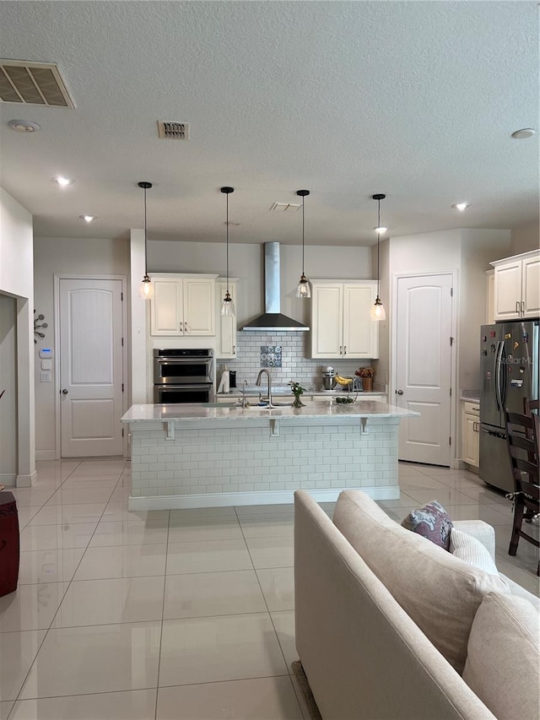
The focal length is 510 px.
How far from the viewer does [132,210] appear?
531 centimetres

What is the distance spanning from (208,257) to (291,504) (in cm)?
363

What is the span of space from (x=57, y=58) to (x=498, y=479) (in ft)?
16.8

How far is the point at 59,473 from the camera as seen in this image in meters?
6.05

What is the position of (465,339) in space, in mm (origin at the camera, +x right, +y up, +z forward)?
(2389, 248, 6211)

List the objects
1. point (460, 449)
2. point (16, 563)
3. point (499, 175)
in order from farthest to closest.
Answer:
point (460, 449)
point (499, 175)
point (16, 563)

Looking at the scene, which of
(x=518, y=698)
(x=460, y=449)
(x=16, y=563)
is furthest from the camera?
(x=460, y=449)

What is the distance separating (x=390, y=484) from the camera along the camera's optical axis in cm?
510

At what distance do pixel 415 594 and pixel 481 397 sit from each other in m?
4.53

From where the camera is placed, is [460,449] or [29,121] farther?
[460,449]

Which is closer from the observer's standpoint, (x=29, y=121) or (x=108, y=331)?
(x=29, y=121)

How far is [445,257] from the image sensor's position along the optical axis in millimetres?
6254

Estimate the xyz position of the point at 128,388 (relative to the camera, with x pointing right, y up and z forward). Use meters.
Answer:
(-1.92, -0.39, 6.91)

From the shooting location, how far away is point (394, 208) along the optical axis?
5223 millimetres

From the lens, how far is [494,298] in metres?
6.00

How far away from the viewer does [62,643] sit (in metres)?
2.55

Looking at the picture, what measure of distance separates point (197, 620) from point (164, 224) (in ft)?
14.5

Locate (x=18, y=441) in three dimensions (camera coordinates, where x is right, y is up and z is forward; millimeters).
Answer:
(-2702, -869, 5449)

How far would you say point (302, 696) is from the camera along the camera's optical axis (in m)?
2.18

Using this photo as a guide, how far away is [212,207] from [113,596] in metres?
3.67

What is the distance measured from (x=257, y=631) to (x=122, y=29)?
2985mm

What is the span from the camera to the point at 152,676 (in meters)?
2.30
